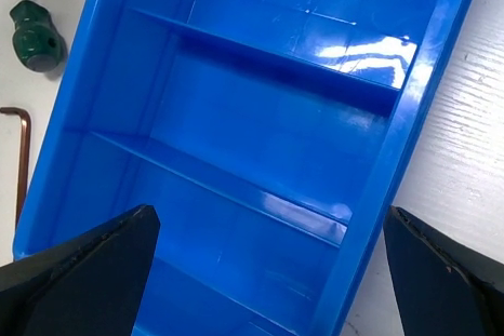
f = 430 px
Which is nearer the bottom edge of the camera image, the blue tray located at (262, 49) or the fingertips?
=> the fingertips
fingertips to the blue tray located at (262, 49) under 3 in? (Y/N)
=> N
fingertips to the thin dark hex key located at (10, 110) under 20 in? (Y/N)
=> Y
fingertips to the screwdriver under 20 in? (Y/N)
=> Y
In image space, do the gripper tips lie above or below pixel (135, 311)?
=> above
